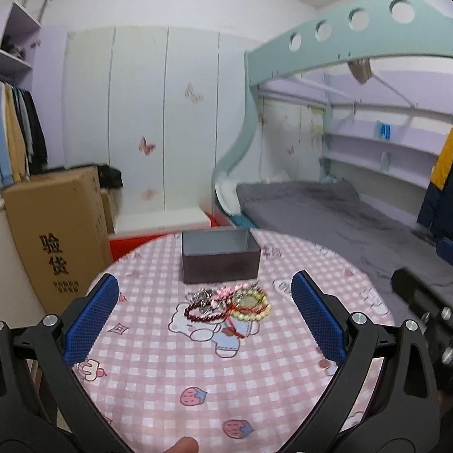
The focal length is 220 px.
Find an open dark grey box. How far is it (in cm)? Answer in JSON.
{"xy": [220, 254], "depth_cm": 36.7}
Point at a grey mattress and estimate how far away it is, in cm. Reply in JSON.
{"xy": [327, 214], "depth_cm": 118.1}
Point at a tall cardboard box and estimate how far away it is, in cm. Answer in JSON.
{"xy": [58, 235], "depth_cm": 78.7}
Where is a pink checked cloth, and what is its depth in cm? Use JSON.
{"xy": [169, 365], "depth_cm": 22.3}
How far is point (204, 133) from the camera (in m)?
1.524
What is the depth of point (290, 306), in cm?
32.1
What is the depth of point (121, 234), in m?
1.274
